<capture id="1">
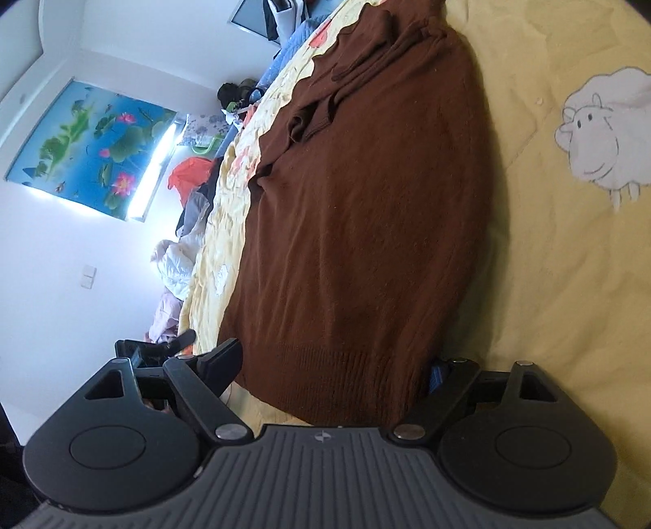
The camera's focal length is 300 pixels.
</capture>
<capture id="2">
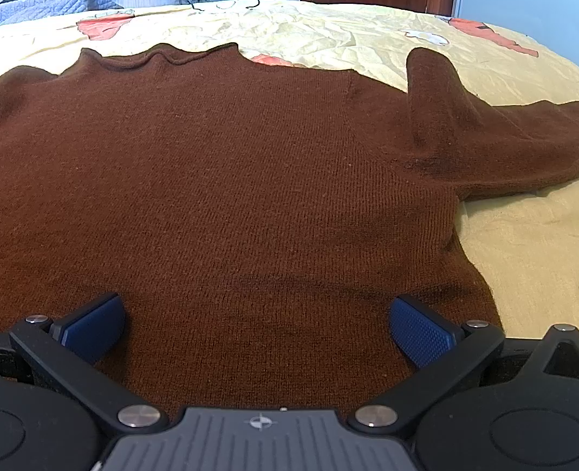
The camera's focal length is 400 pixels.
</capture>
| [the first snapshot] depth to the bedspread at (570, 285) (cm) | 8.7 |
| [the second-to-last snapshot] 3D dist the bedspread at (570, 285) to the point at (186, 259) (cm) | 98.3 |
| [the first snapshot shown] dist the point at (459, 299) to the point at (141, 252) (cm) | 246.6 |
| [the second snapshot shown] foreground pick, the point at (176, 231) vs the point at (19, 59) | point at (176, 231) |
